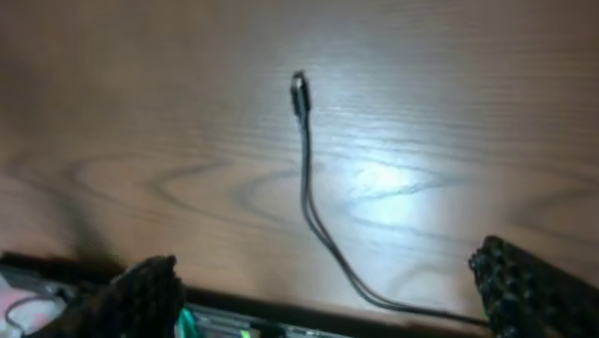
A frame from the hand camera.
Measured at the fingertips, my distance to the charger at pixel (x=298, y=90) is seventeen centimetres.
